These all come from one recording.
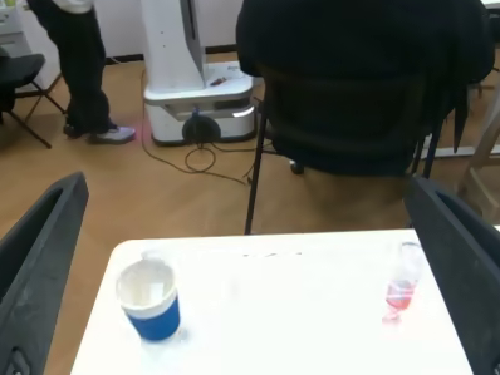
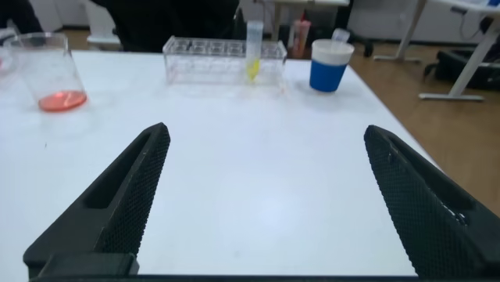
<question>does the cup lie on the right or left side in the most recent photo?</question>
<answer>Right.</answer>
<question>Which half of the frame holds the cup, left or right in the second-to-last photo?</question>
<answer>Left.</answer>
